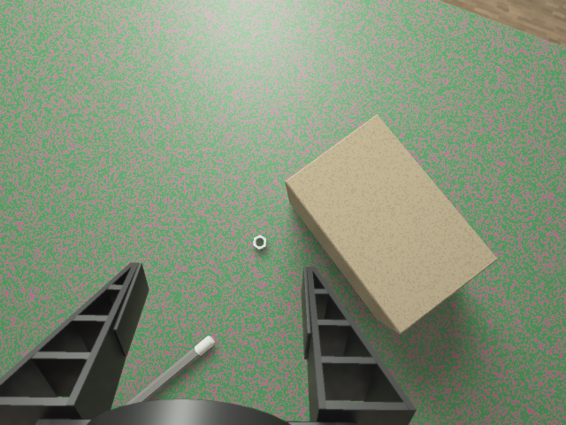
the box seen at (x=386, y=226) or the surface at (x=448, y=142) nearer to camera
The box seen at (x=386, y=226).

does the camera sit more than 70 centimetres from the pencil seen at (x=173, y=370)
No.

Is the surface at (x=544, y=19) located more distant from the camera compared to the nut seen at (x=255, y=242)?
Yes.

